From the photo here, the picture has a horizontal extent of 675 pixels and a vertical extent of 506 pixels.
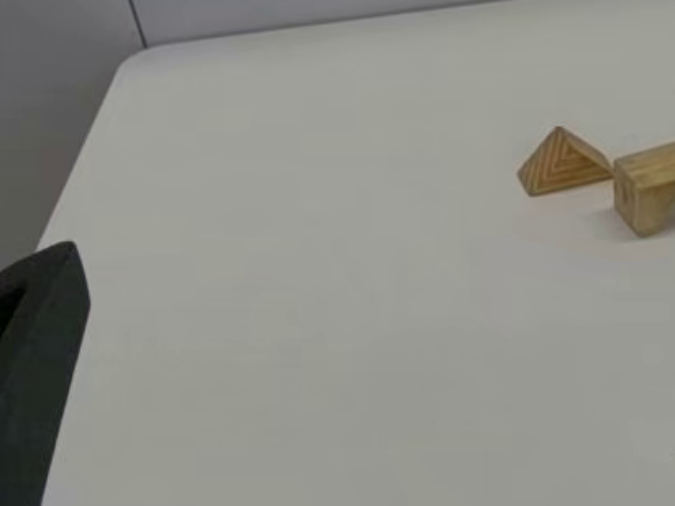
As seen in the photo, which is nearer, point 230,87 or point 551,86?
point 551,86

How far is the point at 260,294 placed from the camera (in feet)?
1.729

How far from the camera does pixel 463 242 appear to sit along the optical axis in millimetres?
530

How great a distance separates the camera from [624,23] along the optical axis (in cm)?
68.2

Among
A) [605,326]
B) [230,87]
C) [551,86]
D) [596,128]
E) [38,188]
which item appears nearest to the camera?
[605,326]

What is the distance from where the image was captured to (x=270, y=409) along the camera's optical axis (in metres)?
0.461

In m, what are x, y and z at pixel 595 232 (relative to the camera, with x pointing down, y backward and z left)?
(-0.010, -0.518, -0.128)

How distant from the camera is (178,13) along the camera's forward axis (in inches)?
30.25

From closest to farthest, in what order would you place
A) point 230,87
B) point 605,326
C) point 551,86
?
point 605,326 → point 551,86 → point 230,87

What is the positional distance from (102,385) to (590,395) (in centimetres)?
22.1

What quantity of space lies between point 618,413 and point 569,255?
0.107 m

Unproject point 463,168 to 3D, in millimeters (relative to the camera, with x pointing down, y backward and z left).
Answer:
(-46, -584, -71)

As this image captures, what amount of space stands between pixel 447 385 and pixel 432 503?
6.4cm

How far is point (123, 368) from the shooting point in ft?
1.638

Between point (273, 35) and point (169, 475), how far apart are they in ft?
1.313

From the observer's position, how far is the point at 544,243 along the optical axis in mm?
518

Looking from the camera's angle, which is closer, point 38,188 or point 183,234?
point 183,234

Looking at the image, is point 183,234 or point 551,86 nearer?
point 183,234

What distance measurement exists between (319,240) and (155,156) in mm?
149

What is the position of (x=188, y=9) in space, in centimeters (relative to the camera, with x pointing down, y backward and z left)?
(-17.0, -76.6, 10.3)

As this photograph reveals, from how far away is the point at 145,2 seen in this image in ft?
2.510

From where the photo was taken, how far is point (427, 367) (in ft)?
1.522

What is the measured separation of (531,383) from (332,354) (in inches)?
3.65
